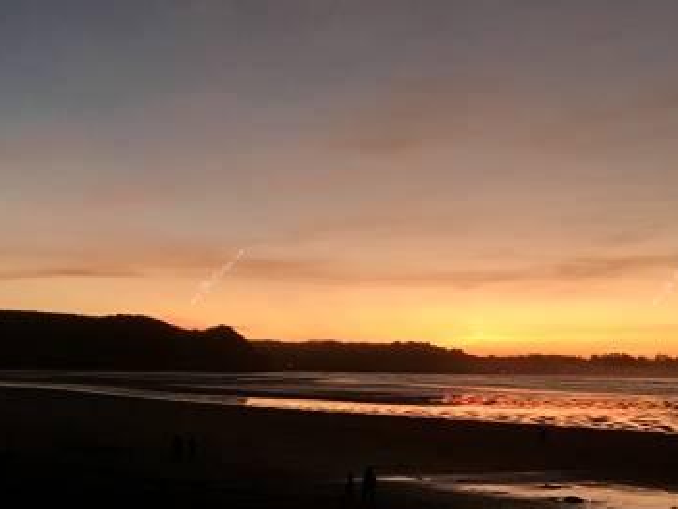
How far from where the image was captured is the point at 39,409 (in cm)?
5871

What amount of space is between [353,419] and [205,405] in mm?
13964

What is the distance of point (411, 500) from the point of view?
2535cm

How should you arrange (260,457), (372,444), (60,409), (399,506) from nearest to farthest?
(399,506), (260,457), (372,444), (60,409)

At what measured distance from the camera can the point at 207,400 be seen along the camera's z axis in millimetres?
75806

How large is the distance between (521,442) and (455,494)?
18.7 meters

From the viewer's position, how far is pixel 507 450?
41.2 meters

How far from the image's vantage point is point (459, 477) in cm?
3124

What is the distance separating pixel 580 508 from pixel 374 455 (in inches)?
509

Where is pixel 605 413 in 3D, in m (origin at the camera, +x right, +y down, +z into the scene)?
(19.17, 11.51, 71.63)

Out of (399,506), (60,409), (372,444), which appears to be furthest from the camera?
(60,409)

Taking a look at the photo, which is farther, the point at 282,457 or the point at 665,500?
the point at 282,457

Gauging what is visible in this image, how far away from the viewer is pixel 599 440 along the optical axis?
152 feet

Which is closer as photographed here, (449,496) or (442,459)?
(449,496)

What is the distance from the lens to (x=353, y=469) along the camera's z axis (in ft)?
105

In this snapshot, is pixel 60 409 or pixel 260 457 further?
pixel 60 409

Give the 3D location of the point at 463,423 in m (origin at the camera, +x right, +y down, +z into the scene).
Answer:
(7.06, 9.65, 56.07)

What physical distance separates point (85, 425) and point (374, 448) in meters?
16.0

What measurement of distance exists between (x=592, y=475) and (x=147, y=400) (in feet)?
152

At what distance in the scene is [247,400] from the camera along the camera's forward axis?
7829cm

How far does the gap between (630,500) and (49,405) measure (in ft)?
148

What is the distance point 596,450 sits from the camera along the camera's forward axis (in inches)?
1641

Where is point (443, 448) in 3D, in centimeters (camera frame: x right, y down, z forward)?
(439, 816, 4116)
